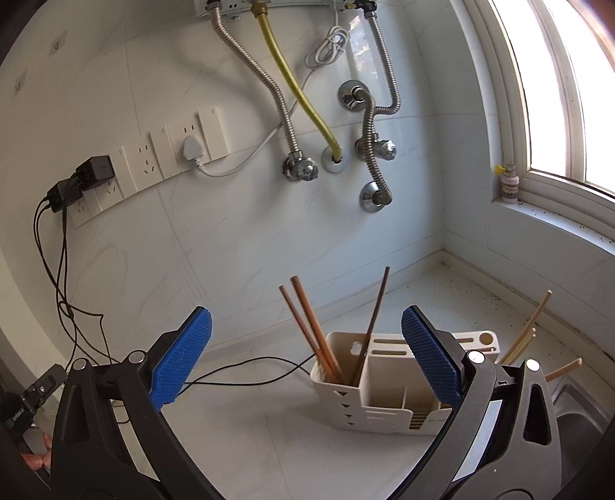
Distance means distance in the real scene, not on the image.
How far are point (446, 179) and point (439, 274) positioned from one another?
0.248 m

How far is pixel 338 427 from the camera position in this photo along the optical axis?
28.4 centimetres

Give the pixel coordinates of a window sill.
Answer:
(557, 215)

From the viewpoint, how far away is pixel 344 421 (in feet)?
0.856

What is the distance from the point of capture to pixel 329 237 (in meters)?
0.463

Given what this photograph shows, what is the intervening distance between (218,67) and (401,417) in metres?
0.564

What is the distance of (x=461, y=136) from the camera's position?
1.285ft

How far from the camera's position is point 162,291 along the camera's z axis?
1.304 feet

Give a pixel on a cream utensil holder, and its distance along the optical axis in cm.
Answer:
(384, 400), 26.5 cm

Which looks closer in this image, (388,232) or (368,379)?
(368,379)

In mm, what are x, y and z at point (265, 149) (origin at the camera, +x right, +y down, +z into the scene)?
(-67, -156, 368)

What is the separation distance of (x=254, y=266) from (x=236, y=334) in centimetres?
17.3

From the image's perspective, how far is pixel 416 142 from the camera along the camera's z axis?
17.47 inches

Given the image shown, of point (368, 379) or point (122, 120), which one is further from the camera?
point (122, 120)

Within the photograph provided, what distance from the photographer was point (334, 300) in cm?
52.7

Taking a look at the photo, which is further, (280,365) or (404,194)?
(404,194)

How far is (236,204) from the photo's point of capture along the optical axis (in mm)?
387

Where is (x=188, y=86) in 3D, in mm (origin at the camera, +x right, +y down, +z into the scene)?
(-189, -254, 284)

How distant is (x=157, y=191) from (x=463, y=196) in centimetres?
63.2
